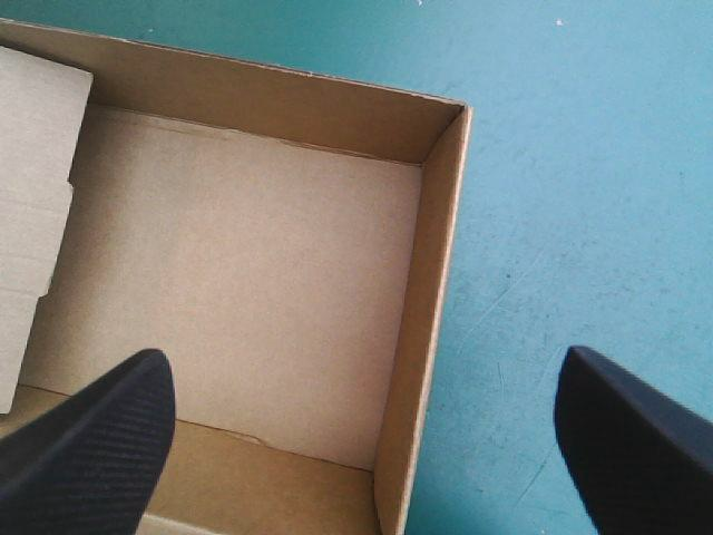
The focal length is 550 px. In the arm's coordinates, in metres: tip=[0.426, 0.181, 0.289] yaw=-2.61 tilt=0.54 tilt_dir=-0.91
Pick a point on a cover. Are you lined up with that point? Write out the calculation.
Cover: pixel (27, 190)
Where the gripper would land: (380, 355)
Gap right in the picture ≈ -0.171 m
Gap up in the picture ≈ 0.078 m
Picture right, in the arm's axes = (cos(yaw), sin(yaw)) = (cos(-2.61), sin(-2.61)) = (-0.862, -0.507)
Picture up, in the arm's axes = (-sin(yaw), cos(yaw)) = (0.507, -0.862)
Move = gap right * picture right + gap up * picture up = -0.171 * (-0.862, -0.507) + 0.078 * (0.507, -0.862) = (0.187, 0.019) m
Target = tip + move = (0.426, 0.181) + (0.187, 0.019) = (0.613, 0.200) m
Length of the move = sqrt(0.187^2 + 0.019^2) = 0.188 m
Lined up (within 0.02 m)? 0.188 >= 0.02, so no
